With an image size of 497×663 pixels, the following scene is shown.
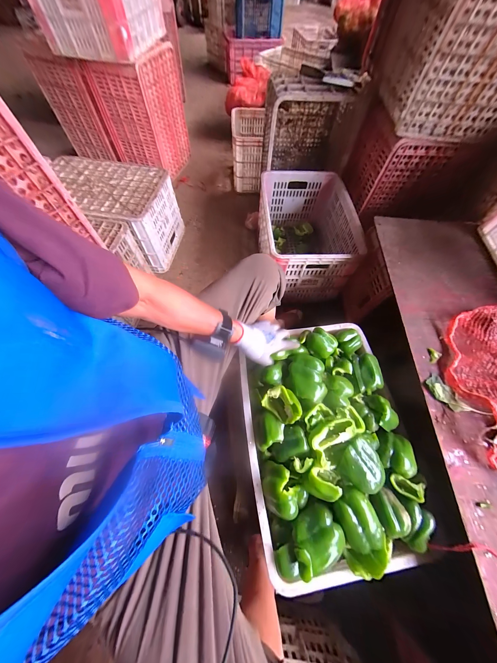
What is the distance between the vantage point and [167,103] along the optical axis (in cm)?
113.6

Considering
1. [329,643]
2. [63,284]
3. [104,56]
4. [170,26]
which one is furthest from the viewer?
[170,26]

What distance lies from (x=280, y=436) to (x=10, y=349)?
446mm

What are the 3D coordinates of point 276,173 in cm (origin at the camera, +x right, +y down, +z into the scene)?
(12.4, -69.0, 94.4)

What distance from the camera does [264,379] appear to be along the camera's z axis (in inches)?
20.11

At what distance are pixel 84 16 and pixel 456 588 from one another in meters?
2.112

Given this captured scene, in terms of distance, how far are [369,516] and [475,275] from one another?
0.715 metres

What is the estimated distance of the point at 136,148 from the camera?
4.029 ft

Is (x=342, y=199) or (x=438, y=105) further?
(x=342, y=199)

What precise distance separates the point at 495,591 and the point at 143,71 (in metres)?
1.906

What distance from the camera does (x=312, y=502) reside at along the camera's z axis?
43.3 cm

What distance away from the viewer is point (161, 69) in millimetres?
1035

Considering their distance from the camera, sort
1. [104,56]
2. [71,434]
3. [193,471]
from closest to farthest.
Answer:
[71,434] → [193,471] → [104,56]

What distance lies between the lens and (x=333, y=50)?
4.679 ft

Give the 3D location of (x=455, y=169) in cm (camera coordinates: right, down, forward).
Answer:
(69.9, -54.6, 72.9)

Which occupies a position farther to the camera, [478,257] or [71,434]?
[478,257]

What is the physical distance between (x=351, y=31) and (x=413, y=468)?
2.211m

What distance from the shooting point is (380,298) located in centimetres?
73.2

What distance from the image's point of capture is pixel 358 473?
16.24 inches

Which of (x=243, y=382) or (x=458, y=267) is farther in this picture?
(x=458, y=267)

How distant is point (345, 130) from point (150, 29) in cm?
95.4

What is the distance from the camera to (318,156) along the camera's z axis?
1.114 metres

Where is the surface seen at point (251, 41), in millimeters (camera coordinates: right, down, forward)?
(21, -2013, 1502)
